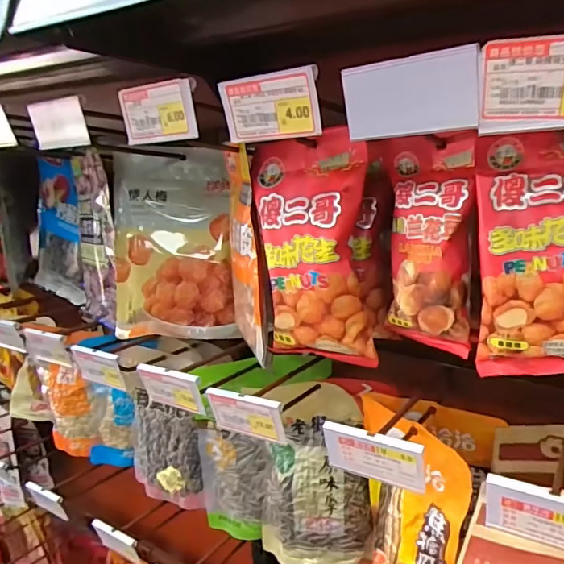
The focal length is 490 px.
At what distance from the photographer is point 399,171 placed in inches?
15.57

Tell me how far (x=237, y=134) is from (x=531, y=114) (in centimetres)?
20.1

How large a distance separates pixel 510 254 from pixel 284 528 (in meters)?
0.445

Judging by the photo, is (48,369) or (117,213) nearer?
(117,213)

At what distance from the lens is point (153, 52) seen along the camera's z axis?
1.779 ft

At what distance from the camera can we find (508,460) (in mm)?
453

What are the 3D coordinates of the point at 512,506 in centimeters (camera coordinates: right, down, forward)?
(15.3, 14.9, 31.4)

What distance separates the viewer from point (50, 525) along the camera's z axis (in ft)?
3.753

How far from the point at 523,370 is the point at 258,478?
0.394m

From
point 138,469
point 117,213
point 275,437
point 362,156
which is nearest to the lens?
point 362,156

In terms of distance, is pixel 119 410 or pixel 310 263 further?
pixel 119 410

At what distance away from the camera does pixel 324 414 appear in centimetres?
57.4

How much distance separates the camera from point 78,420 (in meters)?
0.758

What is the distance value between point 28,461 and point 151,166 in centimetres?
76.8

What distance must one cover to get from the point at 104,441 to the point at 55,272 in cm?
27.4

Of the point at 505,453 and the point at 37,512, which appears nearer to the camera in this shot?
the point at 505,453

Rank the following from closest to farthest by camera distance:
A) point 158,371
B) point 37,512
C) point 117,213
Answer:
point 158,371 → point 117,213 → point 37,512

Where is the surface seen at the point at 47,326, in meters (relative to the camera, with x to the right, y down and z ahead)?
(-0.358, 0.069, 0.761)

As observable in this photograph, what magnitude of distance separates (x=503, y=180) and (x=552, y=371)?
5.35 inches

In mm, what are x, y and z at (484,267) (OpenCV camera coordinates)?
(141, -10, 338)

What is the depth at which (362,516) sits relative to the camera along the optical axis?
571 millimetres

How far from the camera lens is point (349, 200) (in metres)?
0.391

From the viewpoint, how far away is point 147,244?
61.6 cm
